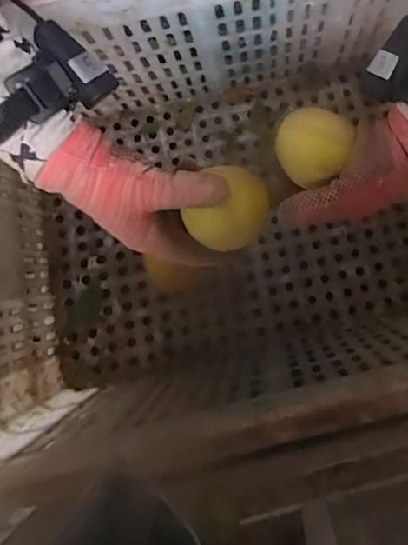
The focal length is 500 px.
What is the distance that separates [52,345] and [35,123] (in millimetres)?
371

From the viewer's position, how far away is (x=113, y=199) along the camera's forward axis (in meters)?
0.35

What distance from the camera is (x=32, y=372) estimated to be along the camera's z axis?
600 mm

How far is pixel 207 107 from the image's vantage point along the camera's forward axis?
0.63m

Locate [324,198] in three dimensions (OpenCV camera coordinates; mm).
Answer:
(88, -55, 355)

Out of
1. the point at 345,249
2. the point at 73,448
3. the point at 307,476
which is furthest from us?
the point at 345,249

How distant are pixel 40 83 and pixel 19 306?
302 millimetres

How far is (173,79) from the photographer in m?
0.56

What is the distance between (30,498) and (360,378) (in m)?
0.23

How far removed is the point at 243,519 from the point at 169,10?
0.38 m

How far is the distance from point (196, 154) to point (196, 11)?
0.757ft

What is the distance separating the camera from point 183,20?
435 mm

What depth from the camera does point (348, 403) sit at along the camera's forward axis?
0.36 meters

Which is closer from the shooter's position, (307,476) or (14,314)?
(307,476)

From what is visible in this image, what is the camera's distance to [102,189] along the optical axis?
351 millimetres

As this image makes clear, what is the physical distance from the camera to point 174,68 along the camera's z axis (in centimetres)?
53.1

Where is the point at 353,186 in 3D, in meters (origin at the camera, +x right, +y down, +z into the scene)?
(0.108, -0.063, 0.346)

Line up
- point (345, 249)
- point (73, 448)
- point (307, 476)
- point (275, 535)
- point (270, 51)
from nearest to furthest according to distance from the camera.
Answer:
point (275, 535) → point (307, 476) → point (73, 448) → point (270, 51) → point (345, 249)

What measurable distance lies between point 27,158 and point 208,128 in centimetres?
33.4

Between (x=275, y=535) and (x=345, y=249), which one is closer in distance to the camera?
(x=275, y=535)

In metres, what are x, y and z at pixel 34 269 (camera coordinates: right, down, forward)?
(-0.195, -0.015, 0.634)

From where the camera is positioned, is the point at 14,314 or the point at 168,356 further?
the point at 168,356

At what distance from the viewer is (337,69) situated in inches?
23.76
